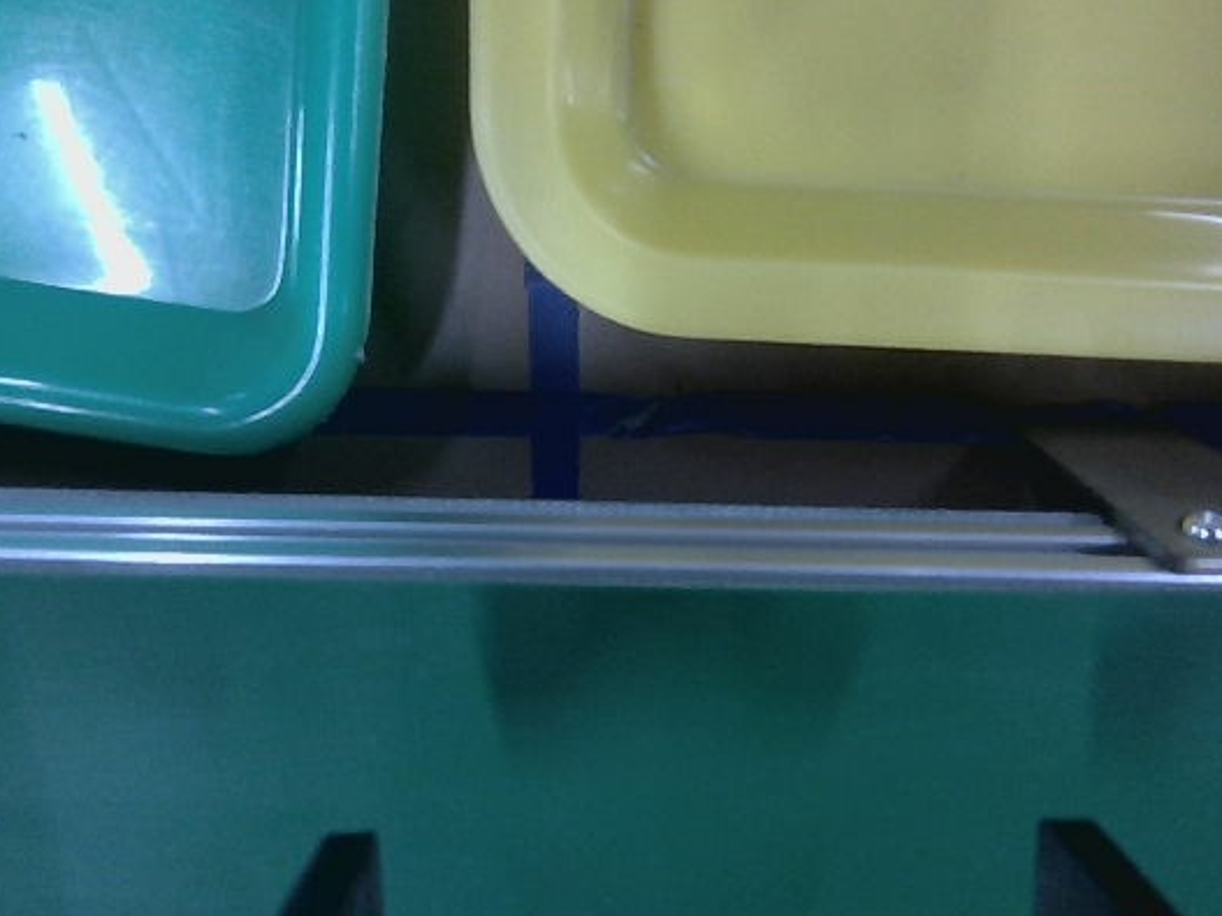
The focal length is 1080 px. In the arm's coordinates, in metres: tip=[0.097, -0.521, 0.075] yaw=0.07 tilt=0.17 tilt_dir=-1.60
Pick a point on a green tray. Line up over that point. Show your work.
Green tray: pixel (131, 91)
Going straight down, the gripper lands at: (697, 809)
Error right in the image ≈ -0.100 m
Error up in the image ≈ 0.112 m
Image right, in the arm's axes = (cos(yaw), sin(yaw)) = (cos(0.07), sin(0.07)) = (0.998, 0.070)
Image up, in the arm's axes = (-sin(yaw), cos(yaw)) = (-0.070, 0.998)
Move = error right * image right + error up * image up = -0.100 * (0.998, 0.070) + 0.112 * (-0.070, 0.998) = (-0.108, 0.105) m
Target = tip + move = (0.097, -0.521) + (-0.108, 0.105) = (-0.011, -0.416) m
Length of the move = sqrt((-0.108)^2 + 0.105^2) = 0.151 m
Already lined up (within 0.02 m)? 0.151 >= 0.02, so no
